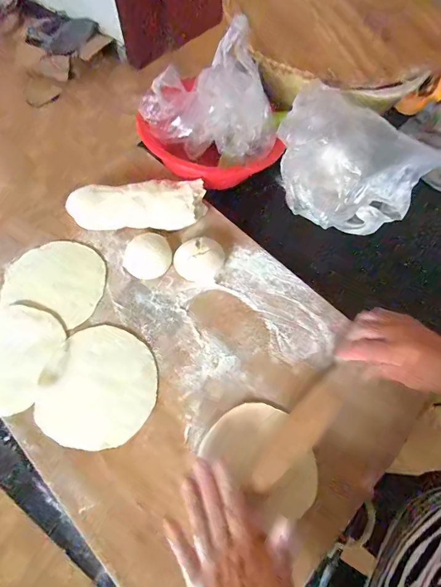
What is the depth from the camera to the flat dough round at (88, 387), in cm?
42.5
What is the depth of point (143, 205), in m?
0.496
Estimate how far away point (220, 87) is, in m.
0.444
